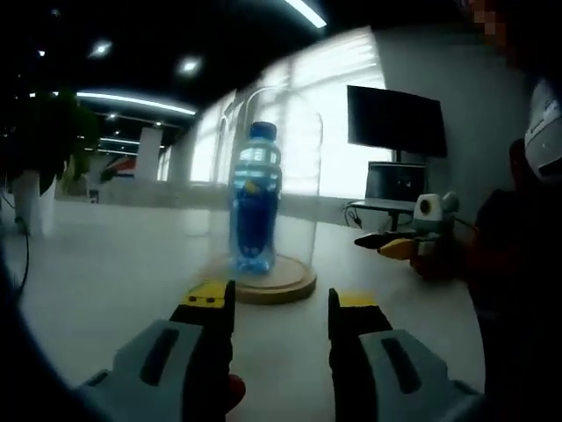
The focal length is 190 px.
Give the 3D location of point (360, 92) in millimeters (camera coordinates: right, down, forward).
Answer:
(429, -642, 867)

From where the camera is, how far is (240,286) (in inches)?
8.18

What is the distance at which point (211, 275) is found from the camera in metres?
0.230

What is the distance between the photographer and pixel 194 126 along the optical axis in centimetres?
429.4

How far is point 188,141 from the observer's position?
14.628 ft

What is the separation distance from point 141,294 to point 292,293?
0.621ft

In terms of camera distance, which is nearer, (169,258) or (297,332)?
(297,332)

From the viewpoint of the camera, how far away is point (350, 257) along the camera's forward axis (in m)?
0.412

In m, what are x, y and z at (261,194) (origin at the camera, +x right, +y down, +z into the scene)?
(-0.031, -0.013, 0.233)

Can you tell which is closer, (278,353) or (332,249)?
(278,353)

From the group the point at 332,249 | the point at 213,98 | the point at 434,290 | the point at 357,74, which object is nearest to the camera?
the point at 434,290

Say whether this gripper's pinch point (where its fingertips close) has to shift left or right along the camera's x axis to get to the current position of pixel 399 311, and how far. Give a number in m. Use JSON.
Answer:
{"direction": "right", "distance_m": 0.144}

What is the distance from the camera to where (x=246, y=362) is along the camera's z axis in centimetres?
10.2

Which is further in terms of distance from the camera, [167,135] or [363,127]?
[167,135]

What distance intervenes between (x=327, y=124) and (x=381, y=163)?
2.607ft

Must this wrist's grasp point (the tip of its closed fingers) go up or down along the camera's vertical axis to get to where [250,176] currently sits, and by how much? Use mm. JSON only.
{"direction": "up", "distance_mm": 86}

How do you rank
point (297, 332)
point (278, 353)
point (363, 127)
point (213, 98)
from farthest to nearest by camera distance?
point (213, 98) → point (363, 127) → point (297, 332) → point (278, 353)

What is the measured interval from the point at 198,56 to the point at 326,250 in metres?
3.256

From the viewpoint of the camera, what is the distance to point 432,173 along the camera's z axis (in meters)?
0.907

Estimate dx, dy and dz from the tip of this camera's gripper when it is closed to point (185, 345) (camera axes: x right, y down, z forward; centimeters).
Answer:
(-3.4, 0.1, -7.8)

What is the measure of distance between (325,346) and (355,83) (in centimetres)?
181.9

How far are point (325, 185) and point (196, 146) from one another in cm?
390.7

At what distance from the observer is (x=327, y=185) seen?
157.0 cm

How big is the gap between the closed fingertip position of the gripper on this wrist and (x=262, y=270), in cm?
13.8

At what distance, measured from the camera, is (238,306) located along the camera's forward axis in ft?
0.609

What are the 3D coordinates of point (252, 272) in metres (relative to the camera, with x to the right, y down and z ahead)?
(-0.047, 0.096, 0.248)

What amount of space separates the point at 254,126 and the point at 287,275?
0.702ft
